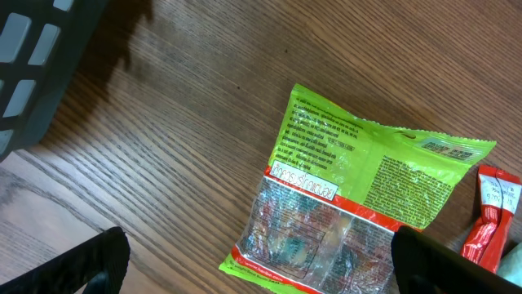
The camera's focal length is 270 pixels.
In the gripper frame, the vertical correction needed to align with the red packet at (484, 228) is 7.1cm down.
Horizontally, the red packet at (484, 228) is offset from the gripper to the right.
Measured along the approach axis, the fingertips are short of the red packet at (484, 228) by 8.3cm.
